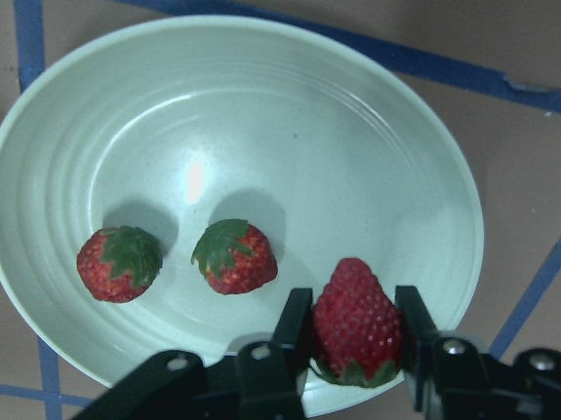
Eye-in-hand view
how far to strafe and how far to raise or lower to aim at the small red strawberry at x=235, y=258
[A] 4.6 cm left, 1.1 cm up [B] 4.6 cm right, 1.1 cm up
A
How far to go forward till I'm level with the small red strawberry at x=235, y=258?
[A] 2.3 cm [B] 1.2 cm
A
